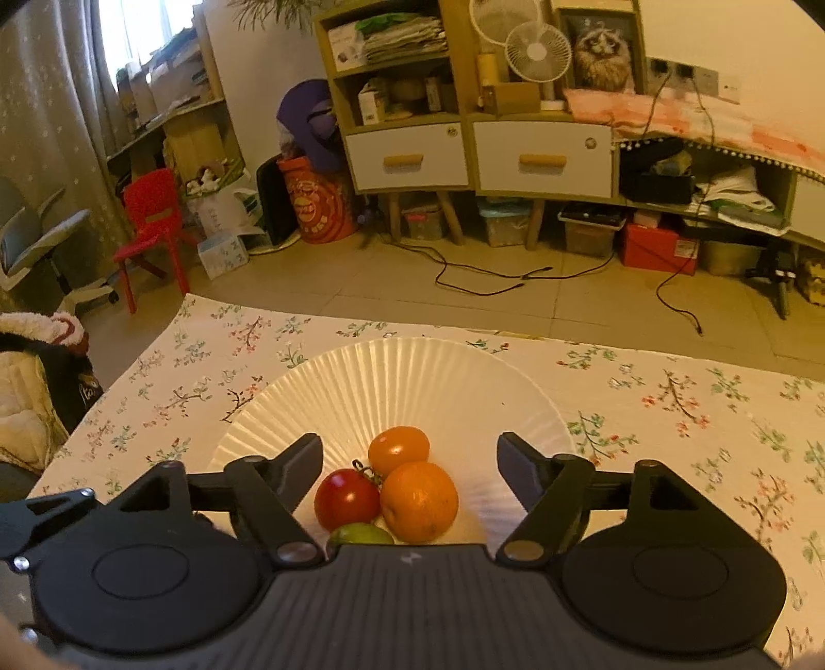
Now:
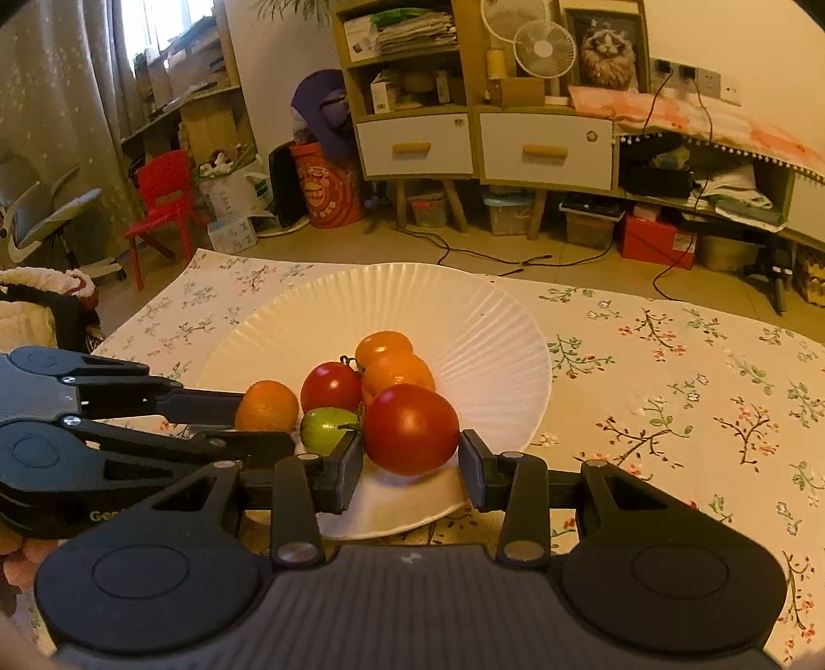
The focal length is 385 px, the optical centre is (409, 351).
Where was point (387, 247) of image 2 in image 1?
[383, 263]
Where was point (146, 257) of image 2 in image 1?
[137, 278]
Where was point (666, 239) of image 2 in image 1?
[669, 246]
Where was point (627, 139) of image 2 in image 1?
[627, 145]
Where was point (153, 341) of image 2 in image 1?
[148, 407]
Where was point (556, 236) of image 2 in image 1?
[555, 245]
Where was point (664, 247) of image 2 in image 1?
[666, 254]
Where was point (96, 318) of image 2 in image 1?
[88, 364]
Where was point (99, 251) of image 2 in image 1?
[91, 271]
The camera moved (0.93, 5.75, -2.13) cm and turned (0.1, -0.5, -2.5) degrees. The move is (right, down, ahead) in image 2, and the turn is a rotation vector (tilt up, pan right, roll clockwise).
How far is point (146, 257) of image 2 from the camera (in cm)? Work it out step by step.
Same point in image 1: (137, 278)
Lens distortion: too large to triangulate
Depth by eye ≈ 163.8 cm
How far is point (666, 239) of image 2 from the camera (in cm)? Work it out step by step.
Same point in image 1: (669, 246)
Lens distortion: too large to triangulate
Depth by eye ≈ 84.0 cm
